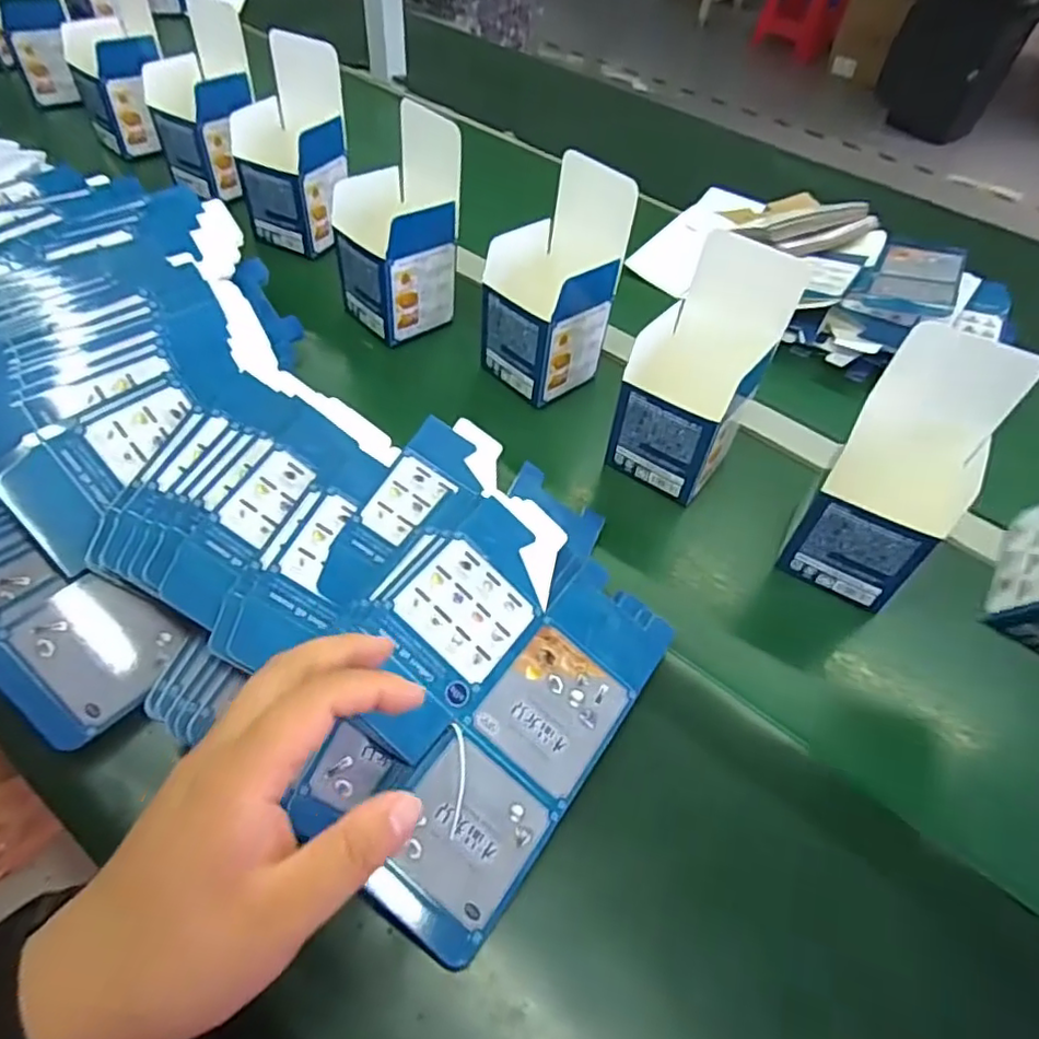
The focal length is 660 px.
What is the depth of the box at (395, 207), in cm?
62.0
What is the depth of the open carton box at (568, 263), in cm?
58.0
